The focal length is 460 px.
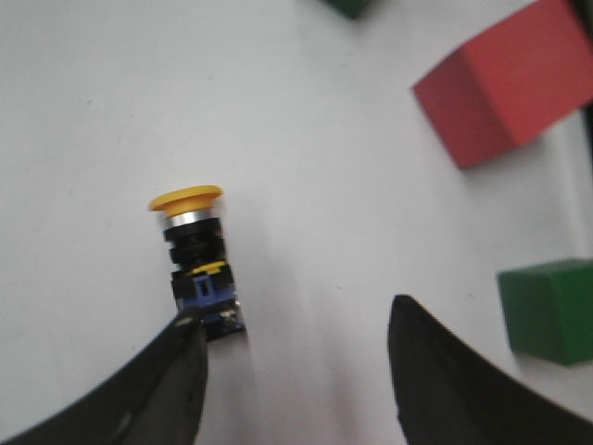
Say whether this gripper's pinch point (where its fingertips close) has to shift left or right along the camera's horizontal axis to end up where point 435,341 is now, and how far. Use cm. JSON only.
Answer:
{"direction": "right", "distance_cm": 2.5}

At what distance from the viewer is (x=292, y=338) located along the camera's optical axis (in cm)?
25.0

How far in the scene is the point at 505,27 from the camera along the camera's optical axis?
8.44 inches

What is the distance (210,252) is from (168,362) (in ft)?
0.42

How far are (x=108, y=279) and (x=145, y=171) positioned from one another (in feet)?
0.20

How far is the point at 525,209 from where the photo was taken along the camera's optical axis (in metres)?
0.28

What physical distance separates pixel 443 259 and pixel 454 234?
0.64 inches

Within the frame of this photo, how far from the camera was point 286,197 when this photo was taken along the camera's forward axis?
25.6 cm

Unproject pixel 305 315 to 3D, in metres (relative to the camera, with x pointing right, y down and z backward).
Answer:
(0.006, 0.057, -0.252)

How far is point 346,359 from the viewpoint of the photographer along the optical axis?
254mm

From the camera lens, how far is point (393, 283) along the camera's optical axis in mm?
261

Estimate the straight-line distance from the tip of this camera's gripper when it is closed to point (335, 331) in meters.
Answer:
0.14

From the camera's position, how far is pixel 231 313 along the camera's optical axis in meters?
0.21

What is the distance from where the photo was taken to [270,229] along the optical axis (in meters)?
0.25

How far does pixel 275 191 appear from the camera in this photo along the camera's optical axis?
0.837ft

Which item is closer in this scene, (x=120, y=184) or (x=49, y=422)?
(x=49, y=422)

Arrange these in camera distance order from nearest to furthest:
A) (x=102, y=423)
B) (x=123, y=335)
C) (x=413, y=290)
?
(x=102, y=423)
(x=123, y=335)
(x=413, y=290)

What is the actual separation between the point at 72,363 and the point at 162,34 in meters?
0.18

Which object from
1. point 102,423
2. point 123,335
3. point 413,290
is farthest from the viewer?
point 413,290

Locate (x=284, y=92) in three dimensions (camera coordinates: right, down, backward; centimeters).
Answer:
(-0.5, -6.8, -26.0)

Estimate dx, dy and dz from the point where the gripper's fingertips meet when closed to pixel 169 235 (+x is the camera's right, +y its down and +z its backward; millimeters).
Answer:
(-61, -21, -98)

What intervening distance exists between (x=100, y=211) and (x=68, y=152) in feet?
0.12

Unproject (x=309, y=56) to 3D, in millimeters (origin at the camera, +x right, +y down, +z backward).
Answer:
(9, -89, -263)

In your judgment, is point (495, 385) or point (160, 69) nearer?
point (495, 385)

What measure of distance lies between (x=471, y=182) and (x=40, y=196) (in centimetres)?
23.8

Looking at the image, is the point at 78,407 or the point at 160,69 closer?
the point at 78,407

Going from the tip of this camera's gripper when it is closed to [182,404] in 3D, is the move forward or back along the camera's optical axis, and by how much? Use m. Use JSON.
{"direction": "back", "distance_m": 0.026}
